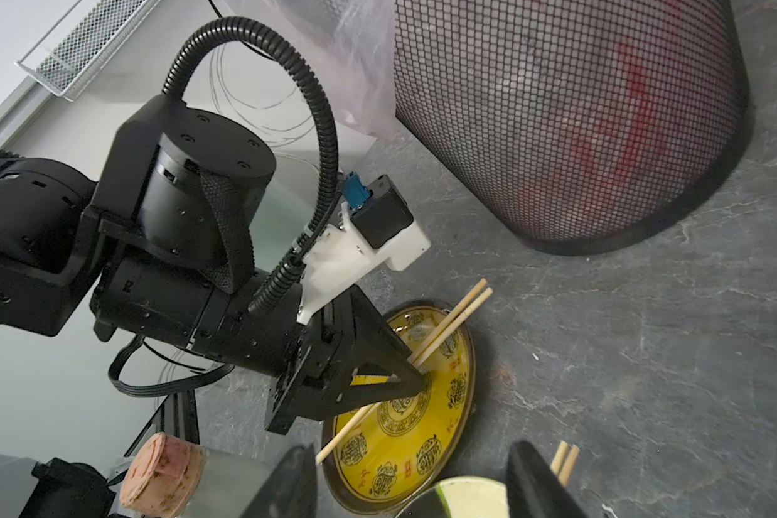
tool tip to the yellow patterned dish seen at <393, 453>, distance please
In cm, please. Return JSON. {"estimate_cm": 22.7}
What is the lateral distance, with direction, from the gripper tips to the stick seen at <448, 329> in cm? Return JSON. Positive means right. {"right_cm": 2.6}
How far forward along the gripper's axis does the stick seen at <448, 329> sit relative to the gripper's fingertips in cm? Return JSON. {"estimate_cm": 18.0}
